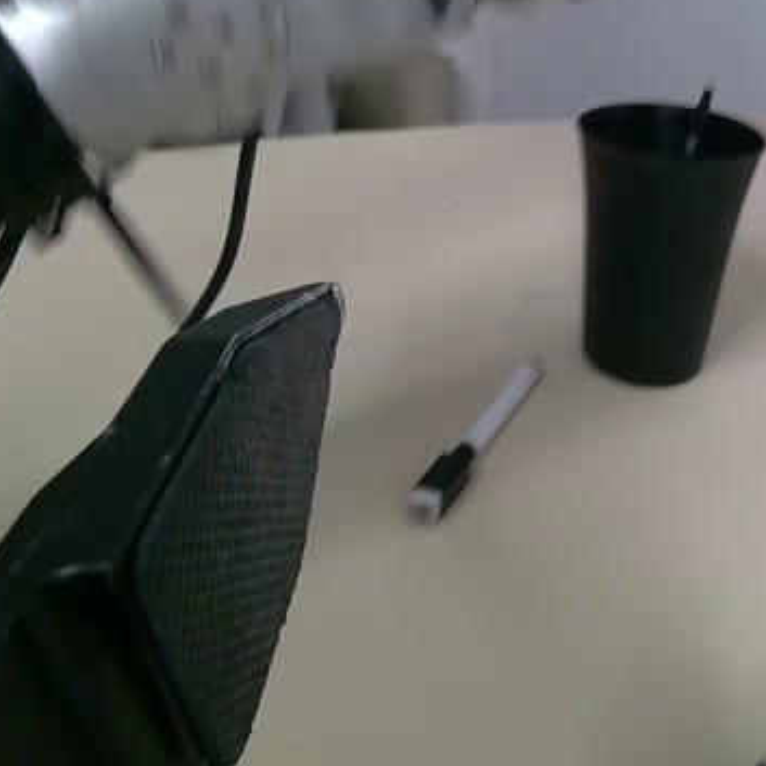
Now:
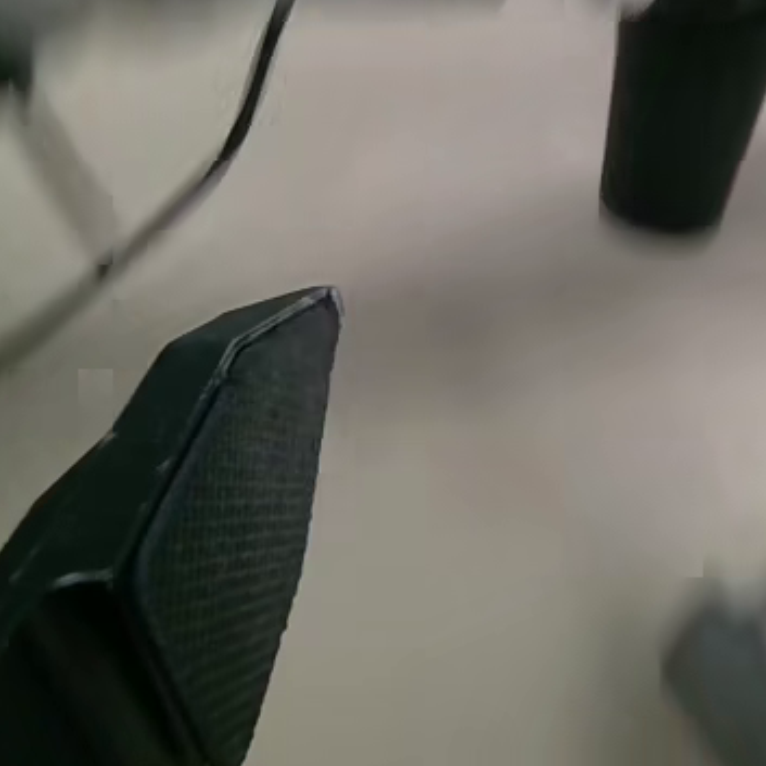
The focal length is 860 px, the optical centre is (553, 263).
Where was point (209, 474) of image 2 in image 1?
on the gripper
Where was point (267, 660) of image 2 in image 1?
on the gripper
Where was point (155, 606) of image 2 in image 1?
on the gripper
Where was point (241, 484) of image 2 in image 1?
on the gripper
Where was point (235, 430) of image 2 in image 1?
on the gripper
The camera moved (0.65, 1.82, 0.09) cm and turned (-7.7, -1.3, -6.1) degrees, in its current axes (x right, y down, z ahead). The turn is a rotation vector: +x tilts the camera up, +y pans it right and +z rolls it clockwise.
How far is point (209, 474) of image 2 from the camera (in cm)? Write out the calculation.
Same point in image 1: it moves with the camera, so can't triangulate
Depth by eye ≈ 6.6 cm
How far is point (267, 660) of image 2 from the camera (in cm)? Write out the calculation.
Same point in image 1: it moves with the camera, so can't triangulate
Depth by eye ≈ 7.5 cm
